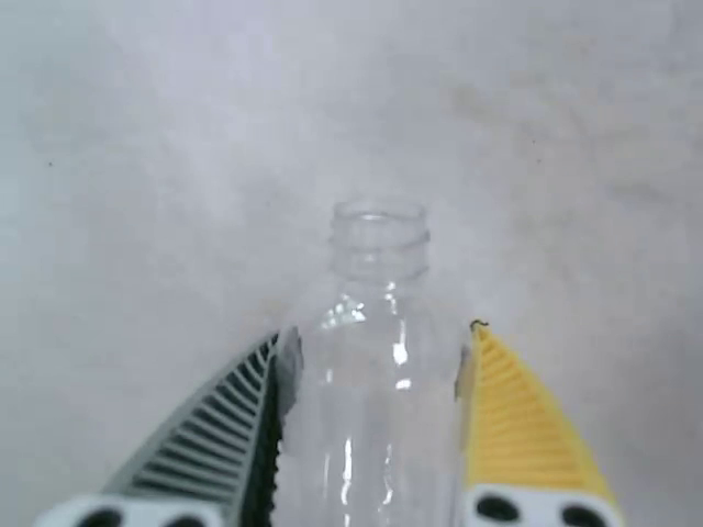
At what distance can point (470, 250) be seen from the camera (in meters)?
0.157

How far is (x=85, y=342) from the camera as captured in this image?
0.175 metres

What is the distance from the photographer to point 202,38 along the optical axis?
0.567ft

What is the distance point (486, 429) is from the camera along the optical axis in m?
0.093

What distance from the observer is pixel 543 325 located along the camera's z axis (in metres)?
0.153

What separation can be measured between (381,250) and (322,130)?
0.048 m

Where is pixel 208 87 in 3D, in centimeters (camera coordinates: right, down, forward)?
(-5.0, -6.1, 17.2)

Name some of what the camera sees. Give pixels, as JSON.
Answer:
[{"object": "clear bottle", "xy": [374, 417]}]

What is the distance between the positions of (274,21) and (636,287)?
14.5cm

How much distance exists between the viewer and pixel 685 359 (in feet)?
0.481

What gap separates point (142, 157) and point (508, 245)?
0.128 metres

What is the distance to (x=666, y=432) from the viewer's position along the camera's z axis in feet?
0.482

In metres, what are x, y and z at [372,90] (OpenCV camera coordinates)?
(0.007, -0.057, 0.163)

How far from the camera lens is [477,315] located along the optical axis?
0.512ft

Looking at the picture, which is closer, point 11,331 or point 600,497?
point 600,497

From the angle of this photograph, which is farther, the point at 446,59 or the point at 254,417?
the point at 446,59

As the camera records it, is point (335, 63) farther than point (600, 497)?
Yes

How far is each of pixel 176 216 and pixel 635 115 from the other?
0.151 metres
